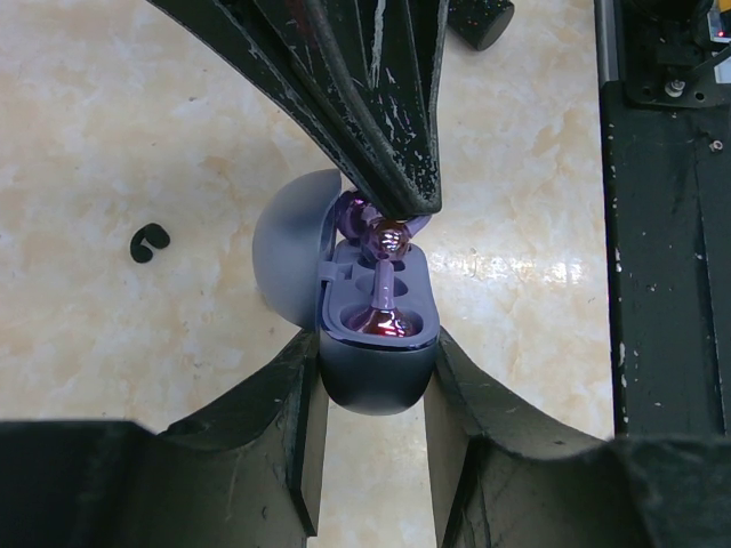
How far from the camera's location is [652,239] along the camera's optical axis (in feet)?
1.12

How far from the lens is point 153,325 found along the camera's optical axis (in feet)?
1.04

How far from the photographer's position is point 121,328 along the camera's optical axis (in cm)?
31.5

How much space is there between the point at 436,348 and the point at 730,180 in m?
0.36

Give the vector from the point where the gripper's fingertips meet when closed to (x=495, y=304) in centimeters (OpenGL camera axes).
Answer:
(8.4, -0.1, -17.8)

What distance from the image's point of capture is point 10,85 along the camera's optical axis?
1.182 feet

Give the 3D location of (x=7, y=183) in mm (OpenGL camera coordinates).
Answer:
(-246, 62, -339)

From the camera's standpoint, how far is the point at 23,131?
351mm

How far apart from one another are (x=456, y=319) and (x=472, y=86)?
18.1 cm

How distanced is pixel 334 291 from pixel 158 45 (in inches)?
13.74

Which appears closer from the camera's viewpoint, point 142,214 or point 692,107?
point 142,214

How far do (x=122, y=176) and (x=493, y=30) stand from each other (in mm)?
286

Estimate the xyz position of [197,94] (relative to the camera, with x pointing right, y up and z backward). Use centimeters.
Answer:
(-12.4, 13.2, -36.3)

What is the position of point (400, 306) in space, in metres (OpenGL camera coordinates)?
(0.008, -0.007, -0.112)

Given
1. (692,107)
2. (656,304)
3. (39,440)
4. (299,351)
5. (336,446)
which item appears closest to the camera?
(39,440)

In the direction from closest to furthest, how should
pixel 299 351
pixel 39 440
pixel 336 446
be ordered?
pixel 39 440 < pixel 299 351 < pixel 336 446

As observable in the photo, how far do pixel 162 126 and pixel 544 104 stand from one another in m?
0.28

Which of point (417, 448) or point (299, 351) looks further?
point (417, 448)

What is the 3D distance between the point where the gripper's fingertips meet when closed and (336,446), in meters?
0.17

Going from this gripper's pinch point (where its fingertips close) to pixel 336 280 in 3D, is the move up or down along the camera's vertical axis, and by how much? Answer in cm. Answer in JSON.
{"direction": "up", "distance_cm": 1.8}

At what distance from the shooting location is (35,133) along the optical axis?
1.150 feet

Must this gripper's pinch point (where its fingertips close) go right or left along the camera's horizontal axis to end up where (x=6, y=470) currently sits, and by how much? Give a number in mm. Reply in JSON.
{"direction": "left", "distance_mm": 27}

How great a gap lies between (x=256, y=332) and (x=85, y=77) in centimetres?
23.3

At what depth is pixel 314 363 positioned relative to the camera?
0.11m

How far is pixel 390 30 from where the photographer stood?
0.398 feet

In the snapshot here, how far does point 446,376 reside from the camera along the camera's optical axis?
100mm
